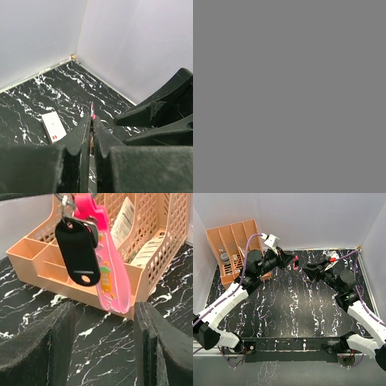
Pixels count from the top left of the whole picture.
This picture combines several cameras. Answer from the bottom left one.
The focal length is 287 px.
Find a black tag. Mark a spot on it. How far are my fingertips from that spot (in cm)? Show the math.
Where the fingertips would meet: at (103, 306), depth: about 14.9 cm
Black tag: at (77, 251), depth: about 16.4 cm
Ahead = object depth - fingertip depth = 16.4 - 14.9 = 1.5 cm
Right of the fingertips: about -1.6 cm
Down from the fingertips: about -3.0 cm
Straight-line distance = sqrt(ahead^2 + right^2 + down^2) = sqrt(1.5^2 + (-1.6)^2 + (-3.0)^2) = 3.7 cm
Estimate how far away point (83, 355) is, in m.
0.526
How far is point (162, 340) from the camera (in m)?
0.088
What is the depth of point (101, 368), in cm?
49.9
